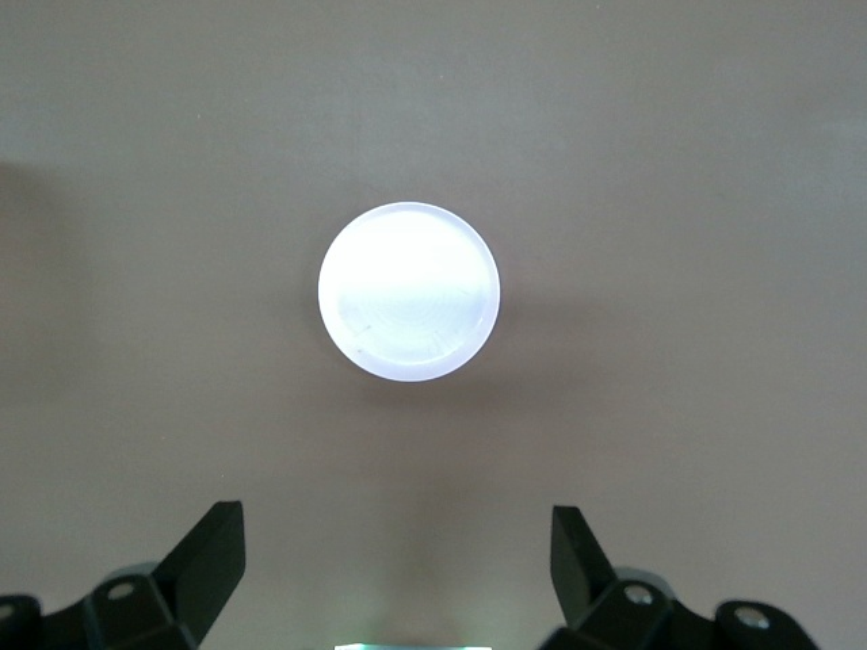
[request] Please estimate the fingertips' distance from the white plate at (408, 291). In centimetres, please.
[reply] It measures 39.6 cm.
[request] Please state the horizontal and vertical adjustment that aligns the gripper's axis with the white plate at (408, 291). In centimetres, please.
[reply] It's 1.5 cm left and 5.2 cm up.
